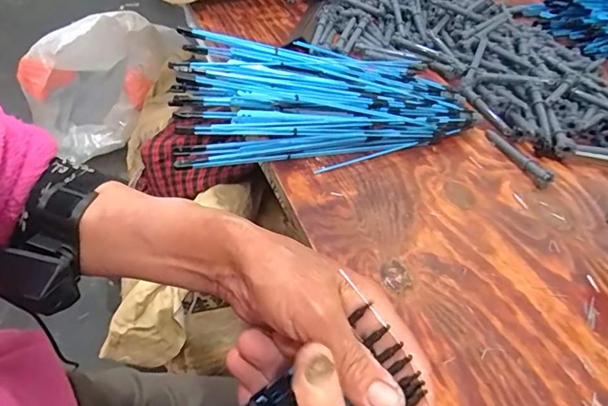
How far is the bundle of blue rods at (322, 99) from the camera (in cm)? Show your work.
Edge pixels: (171, 103), (470, 111)
Physical size ≈ 35.5 cm
Apparent size = sqrt((470 - 171)^2 + (111 - 103)^2) = 299 px
Focal length ≈ 440 px
Depth = focal length * physical size / apparent size = 440 * 35.5 / 299 = 52.2 cm
